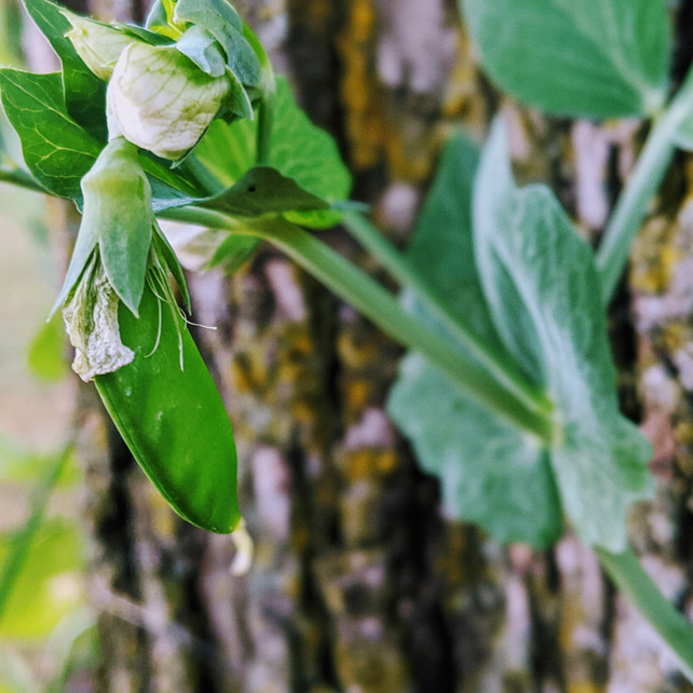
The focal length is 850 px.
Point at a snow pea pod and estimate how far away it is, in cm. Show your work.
Location: (175, 418)
Edges: (123, 306), (218, 532)
Span in pixels = √((218 - 123)² + (532 - 306)²) = 245 px
True span ≈ 3.4 cm
Distance from the camera = focal length · true span / span in pixels = 850 · 3.4 / 245 = 11.8 cm
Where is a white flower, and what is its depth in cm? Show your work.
Location: (162, 99)
Edges: (112, 75), (209, 123)
Span in pixels = √((209 - 112)² + (123 - 75)²) = 108 px
True span ≈ 1.5 cm
Distance from the camera = focal length · true span / span in pixels = 850 · 1.5 / 108 = 11.8 cm
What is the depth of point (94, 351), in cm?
11.7
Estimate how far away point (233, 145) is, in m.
0.170
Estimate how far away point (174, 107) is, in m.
0.114
